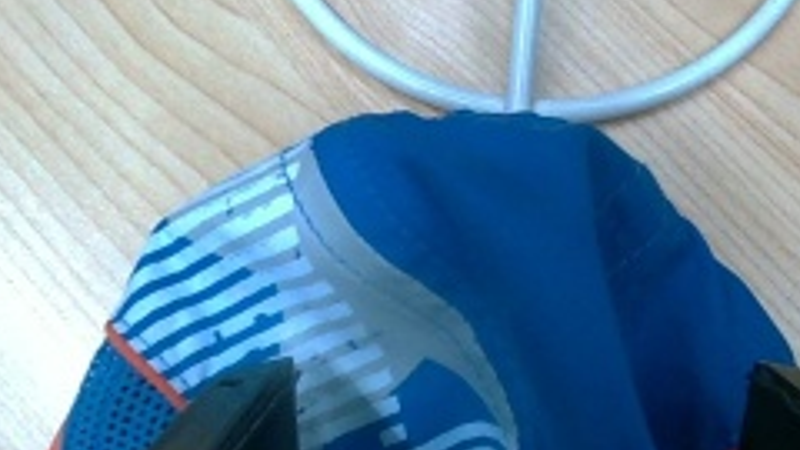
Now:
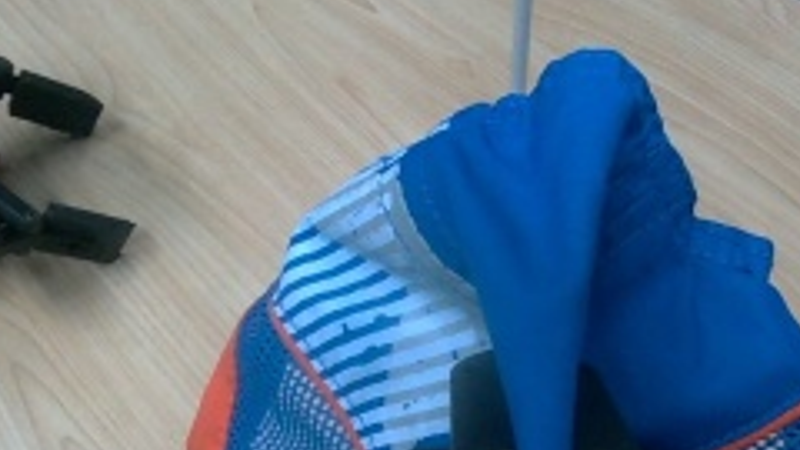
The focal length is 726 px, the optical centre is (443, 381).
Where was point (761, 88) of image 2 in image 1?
out of view
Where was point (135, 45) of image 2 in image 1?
out of view
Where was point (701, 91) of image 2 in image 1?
out of view
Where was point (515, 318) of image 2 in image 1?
moved
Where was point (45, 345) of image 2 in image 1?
out of view
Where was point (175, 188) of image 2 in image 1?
out of view
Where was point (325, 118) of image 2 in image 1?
out of view
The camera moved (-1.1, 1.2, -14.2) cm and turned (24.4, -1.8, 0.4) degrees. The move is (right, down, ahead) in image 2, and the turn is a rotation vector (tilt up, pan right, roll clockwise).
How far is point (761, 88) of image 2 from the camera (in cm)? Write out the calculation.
Match in image 1: out of view, so can't triangulate
Estimated depth ≈ 40.0 cm
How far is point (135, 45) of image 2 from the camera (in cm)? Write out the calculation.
Match in image 1: out of view, so can't triangulate
Estimated depth ≈ 43.2 cm
